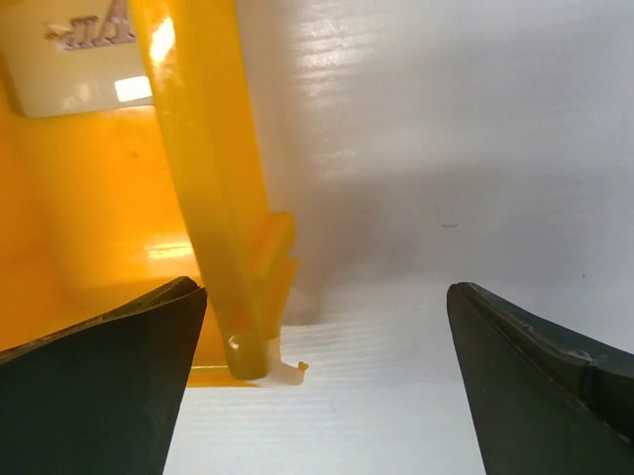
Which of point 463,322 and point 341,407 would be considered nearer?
point 463,322

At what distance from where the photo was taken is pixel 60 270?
0.638ft

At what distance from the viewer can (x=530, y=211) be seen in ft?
0.534

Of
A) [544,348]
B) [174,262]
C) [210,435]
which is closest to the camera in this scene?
[544,348]

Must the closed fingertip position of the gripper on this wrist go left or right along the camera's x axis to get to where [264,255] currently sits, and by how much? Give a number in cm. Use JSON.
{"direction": "left", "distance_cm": 2.0}

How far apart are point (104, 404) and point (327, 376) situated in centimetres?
12.7

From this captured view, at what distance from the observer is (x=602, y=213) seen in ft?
0.525

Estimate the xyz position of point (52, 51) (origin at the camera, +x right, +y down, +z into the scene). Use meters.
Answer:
(-0.098, -0.069, 0.161)

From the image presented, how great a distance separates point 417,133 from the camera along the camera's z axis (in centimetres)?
15.8

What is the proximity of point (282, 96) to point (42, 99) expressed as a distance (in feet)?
0.311

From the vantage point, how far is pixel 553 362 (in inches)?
3.10

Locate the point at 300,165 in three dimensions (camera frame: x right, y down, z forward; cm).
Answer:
(-0.6, -2.8, 16.7)

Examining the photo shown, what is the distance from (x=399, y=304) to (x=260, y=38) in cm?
11.9

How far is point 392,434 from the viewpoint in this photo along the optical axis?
0.681ft

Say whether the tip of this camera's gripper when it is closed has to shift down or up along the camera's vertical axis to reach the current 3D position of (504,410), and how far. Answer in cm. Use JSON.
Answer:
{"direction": "down", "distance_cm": 2.4}

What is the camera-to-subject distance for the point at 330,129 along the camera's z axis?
0.161 metres

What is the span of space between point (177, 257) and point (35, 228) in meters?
0.063

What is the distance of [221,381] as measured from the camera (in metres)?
0.155

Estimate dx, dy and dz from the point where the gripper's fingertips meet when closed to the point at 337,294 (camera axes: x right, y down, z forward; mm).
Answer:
(6, 7, 35)

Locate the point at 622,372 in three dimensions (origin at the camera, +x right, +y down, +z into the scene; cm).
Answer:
(4.9, 2.2, 6.6)

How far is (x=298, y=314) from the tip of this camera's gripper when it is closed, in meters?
0.045

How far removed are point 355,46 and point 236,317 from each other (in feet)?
0.332

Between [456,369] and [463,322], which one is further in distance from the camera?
[456,369]

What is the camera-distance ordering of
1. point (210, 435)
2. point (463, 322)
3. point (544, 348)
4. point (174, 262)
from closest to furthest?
point (544, 348) < point (463, 322) < point (174, 262) < point (210, 435)

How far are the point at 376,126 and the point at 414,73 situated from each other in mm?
22

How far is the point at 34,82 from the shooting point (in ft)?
0.545

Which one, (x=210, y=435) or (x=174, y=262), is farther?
(x=210, y=435)
